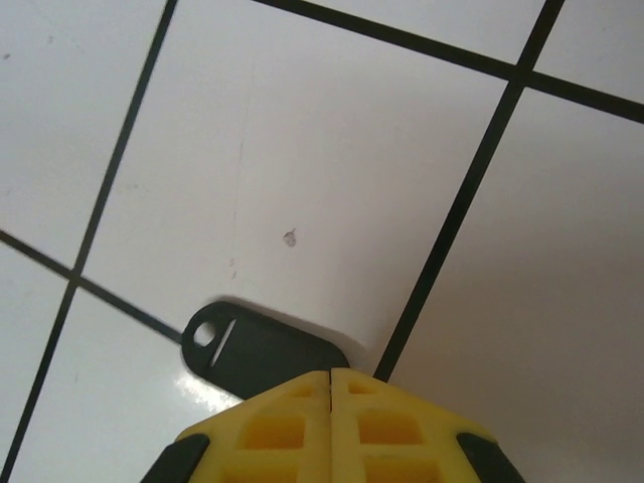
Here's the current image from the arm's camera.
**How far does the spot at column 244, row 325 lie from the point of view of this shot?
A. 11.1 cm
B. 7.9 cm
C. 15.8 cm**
A. 11.1 cm

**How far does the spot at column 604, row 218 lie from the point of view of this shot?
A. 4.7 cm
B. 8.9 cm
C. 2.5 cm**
B. 8.9 cm

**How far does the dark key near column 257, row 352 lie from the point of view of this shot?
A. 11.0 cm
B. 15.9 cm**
A. 11.0 cm

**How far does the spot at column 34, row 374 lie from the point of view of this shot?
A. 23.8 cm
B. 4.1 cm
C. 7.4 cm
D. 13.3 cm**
D. 13.3 cm

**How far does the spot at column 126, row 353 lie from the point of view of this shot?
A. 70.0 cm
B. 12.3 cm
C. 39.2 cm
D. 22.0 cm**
B. 12.3 cm

